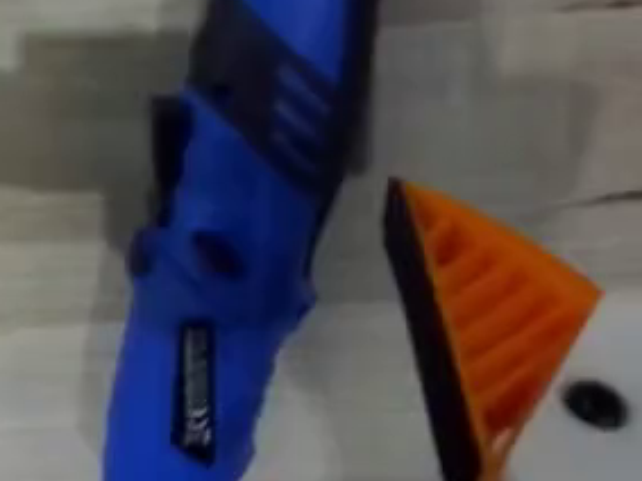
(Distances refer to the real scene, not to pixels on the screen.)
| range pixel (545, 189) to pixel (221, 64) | 11.9 centimetres |
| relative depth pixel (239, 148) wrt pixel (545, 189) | -6.3 centimetres |
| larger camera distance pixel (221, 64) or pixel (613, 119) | pixel (613, 119) |
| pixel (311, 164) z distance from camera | 21.7 centimetres |
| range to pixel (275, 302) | 23.2 centimetres |
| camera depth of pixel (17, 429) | 28.3 centimetres |
